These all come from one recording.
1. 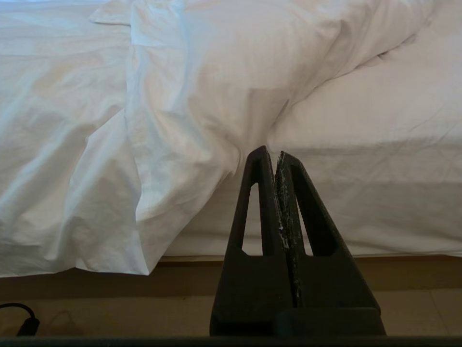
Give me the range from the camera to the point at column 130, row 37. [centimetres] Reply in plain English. Looks like 49.3 centimetres.
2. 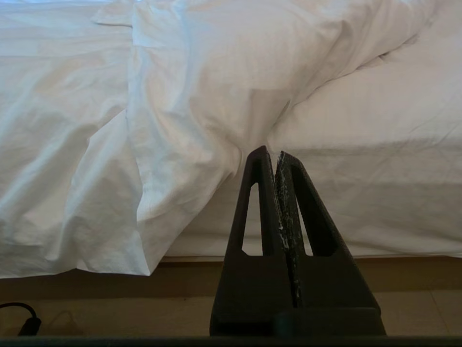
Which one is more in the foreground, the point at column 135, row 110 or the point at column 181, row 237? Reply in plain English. The point at column 135, row 110 is nearer the lens.
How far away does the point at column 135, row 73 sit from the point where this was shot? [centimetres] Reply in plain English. That's 38.4 centimetres.
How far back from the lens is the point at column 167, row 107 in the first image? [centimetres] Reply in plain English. Close to 33.4 centimetres.
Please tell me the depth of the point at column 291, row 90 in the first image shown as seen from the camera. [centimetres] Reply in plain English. Approximately 36.7 centimetres.
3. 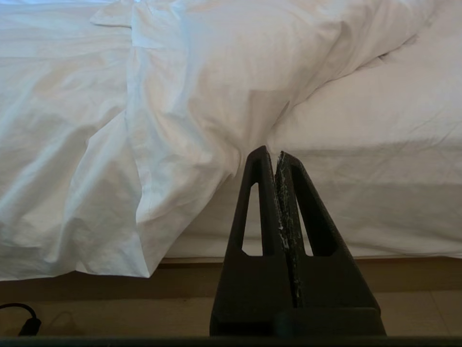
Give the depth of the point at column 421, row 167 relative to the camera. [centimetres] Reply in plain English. Its depth is about 39.9 centimetres.
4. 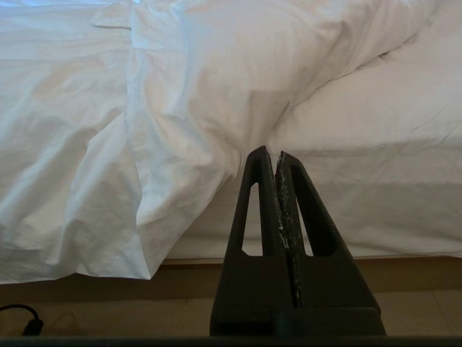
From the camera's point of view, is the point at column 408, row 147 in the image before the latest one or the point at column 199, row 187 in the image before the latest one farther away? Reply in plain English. The point at column 408, row 147 in the image before the latest one is deeper.
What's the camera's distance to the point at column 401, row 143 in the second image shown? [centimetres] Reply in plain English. Its depth is about 38.9 centimetres.
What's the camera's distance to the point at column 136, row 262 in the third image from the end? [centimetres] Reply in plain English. I'd estimate 35.5 centimetres.
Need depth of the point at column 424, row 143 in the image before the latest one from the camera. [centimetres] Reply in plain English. Roughly 38.8 centimetres from the viewpoint.
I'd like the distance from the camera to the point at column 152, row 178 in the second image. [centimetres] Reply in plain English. Around 32.6 centimetres.
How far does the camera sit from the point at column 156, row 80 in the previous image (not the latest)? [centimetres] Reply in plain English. It's 36.8 centimetres away.
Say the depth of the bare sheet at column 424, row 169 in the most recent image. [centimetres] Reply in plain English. Around 39.8 centimetres.
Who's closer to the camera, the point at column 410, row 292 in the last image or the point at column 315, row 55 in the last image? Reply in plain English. That's the point at column 315, row 55 in the last image.
